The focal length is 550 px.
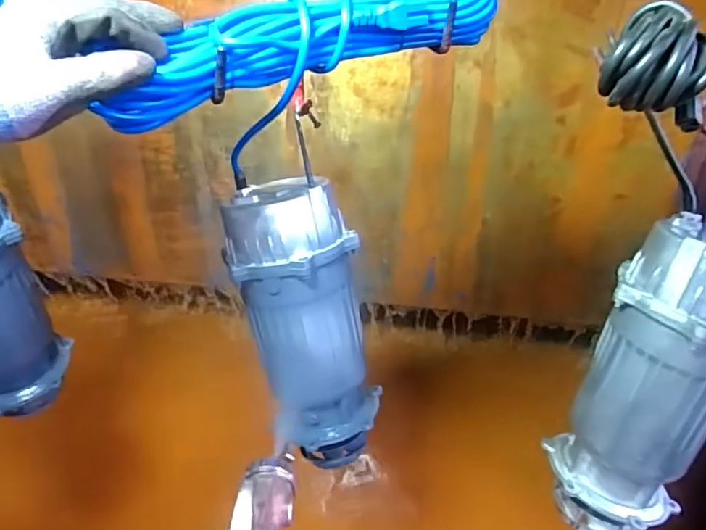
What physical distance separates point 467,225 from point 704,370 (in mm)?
868

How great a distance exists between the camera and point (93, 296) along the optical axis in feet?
6.077

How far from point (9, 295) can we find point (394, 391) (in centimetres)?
119.5

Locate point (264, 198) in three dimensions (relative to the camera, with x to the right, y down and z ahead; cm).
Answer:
(-9.8, -7.4, 60.9)

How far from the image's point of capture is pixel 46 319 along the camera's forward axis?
75.4 cm

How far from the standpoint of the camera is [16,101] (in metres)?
0.347

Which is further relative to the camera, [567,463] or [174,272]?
[174,272]

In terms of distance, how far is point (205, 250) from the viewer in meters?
1.545

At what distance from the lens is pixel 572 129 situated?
3.992ft

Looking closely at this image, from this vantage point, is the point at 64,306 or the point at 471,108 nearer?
the point at 471,108

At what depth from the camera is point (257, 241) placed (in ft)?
2.000

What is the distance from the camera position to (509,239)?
4.507 ft

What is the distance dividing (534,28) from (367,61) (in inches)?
14.41

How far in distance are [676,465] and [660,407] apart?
2.67 inches

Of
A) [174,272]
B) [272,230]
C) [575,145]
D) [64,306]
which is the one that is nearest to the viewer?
[272,230]

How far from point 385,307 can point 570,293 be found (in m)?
0.518

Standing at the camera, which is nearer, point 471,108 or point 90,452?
point 471,108

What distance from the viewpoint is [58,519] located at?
4.113 ft

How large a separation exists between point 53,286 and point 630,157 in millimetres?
1754

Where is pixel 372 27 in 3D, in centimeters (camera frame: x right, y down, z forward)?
(1.7, -20.4, 46.8)

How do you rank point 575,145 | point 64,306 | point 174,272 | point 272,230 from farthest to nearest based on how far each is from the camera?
point 64,306
point 174,272
point 575,145
point 272,230

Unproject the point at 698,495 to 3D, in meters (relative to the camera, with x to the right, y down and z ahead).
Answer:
(0.671, 0.447, 1.076)

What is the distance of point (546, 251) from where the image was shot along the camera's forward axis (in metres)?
1.367
